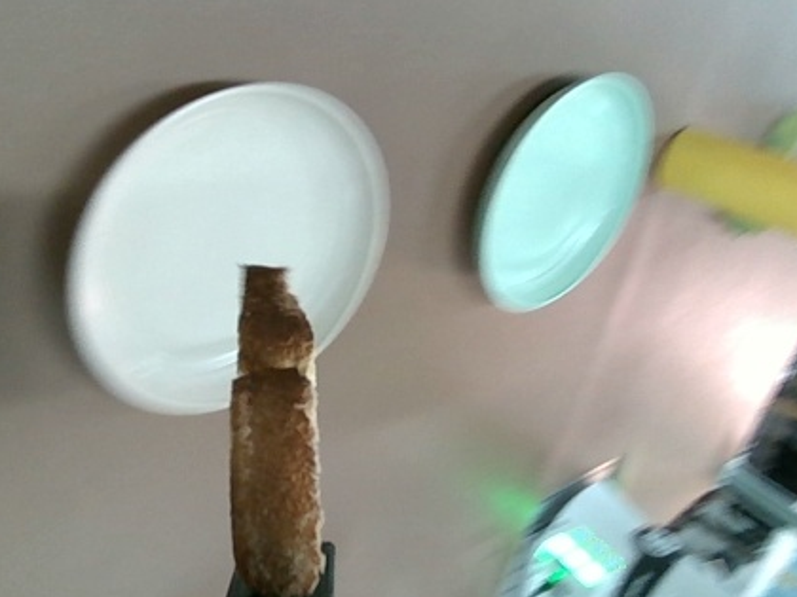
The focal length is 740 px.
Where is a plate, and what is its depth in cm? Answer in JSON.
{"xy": [262, 175], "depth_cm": 41.4}
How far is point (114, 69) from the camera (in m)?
0.34
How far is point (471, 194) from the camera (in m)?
0.56
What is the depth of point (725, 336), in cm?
109.2
